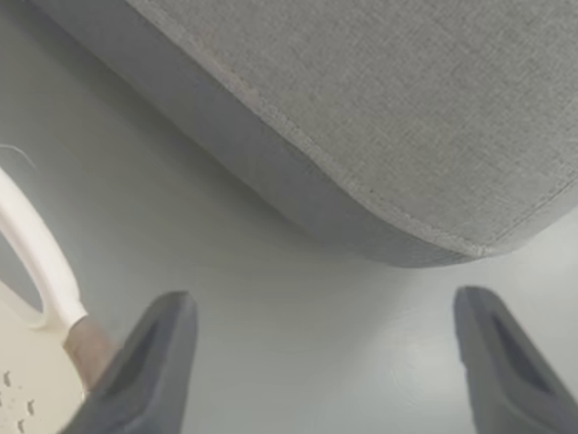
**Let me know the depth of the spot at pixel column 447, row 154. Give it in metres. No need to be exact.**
0.30m.

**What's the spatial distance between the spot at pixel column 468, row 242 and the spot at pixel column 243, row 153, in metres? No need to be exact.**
0.14m.

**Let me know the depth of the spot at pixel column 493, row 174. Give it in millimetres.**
302mm.

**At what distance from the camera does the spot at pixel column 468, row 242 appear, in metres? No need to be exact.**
0.34m.

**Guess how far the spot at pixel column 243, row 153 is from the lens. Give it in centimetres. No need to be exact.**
38cm.

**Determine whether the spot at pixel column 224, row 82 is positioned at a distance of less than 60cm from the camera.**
Yes.

